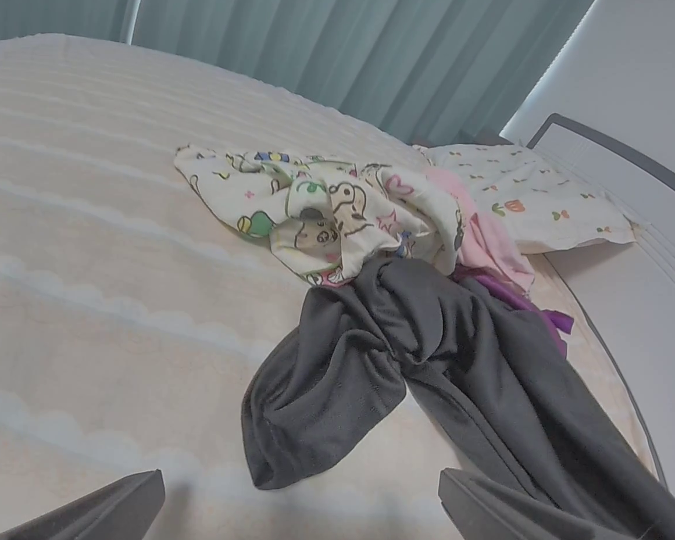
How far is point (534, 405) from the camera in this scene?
184mm

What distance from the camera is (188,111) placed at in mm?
439

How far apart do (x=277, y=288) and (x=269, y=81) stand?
4.603 feet

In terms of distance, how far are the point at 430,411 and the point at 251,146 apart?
0.403m

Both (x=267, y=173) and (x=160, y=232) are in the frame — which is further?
(x=267, y=173)

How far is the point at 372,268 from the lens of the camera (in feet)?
0.721

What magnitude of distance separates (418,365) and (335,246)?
10.6 cm

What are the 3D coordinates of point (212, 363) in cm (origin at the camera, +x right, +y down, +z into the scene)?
(-6.8, 4.9, 14.9)

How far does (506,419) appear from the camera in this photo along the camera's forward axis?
17.4 cm

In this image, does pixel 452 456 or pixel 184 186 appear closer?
pixel 452 456

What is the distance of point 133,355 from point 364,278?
0.156 metres

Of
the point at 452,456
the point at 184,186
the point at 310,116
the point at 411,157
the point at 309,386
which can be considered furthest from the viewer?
the point at 411,157

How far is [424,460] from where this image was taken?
16.5 cm

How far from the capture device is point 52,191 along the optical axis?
181mm

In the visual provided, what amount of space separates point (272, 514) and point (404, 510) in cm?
7.7

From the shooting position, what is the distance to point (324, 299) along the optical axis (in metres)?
0.208

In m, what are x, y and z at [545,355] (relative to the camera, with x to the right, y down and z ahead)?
(0.156, 0.056, 0.196)

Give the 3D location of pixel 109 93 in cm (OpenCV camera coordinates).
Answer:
(-36.0, -31.4, 39.1)

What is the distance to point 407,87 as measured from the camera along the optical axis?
4.349 feet

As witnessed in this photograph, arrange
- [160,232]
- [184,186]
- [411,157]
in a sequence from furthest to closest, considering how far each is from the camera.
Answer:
[411,157] → [184,186] → [160,232]

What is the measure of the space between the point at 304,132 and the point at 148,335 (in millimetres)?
567

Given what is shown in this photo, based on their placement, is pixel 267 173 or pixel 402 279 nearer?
pixel 402 279

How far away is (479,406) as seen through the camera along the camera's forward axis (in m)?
0.184
